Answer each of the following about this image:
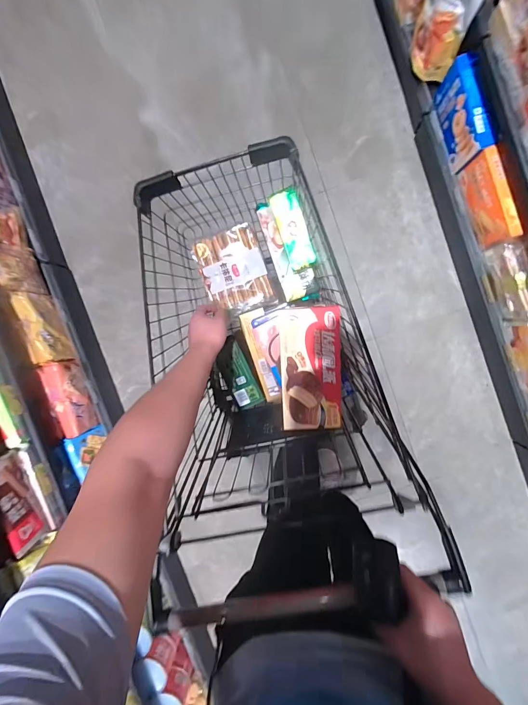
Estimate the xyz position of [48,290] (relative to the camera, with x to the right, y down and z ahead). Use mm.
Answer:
(-774, -224, 1176)

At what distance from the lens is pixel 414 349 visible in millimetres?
1241

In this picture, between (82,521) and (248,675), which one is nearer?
(82,521)

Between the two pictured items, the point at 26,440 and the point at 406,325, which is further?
the point at 406,325

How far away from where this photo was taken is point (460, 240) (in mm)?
1114

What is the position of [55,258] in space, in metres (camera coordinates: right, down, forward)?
(-0.805, -0.363, 1.263)

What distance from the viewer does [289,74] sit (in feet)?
3.910

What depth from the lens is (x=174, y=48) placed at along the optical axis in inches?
47.99

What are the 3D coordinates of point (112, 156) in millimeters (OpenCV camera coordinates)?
(-583, -756, 1265)

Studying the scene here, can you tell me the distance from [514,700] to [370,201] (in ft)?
6.525

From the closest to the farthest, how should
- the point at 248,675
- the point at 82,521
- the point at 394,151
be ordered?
the point at 82,521, the point at 248,675, the point at 394,151

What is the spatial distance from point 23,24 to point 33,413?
1.462 metres

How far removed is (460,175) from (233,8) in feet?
3.276

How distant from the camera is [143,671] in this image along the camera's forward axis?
1.033 meters

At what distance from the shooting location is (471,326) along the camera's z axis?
1.197m

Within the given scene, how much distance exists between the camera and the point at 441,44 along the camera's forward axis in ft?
2.972

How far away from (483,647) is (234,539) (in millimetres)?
1050

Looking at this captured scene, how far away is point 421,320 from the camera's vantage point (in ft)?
4.058

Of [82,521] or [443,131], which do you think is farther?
[443,131]

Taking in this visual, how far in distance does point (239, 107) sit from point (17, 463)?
139.7 cm

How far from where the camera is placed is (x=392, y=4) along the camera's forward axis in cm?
100.8

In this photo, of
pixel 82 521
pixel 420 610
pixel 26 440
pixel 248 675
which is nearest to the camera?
pixel 82 521

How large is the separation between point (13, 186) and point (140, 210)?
886 millimetres
